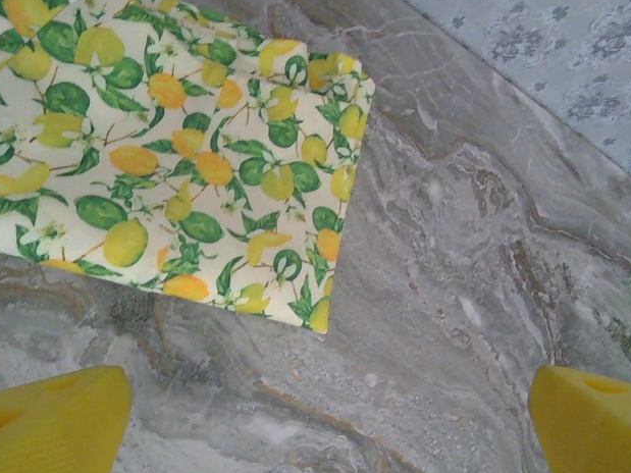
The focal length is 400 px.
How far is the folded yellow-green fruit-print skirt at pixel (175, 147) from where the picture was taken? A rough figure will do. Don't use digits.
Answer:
Two hundred thirty-three millimetres
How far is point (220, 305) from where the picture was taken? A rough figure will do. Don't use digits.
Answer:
Two hundred thirty-two millimetres
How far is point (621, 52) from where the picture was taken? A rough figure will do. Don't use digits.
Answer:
Three hundred fifty-six millimetres
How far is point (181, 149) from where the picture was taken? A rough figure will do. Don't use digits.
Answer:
Two hundred thirty-five millimetres
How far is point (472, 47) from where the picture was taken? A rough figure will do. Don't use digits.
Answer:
Four hundred five millimetres
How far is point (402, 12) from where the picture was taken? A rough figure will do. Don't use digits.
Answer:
Three hundred seventy-eight millimetres
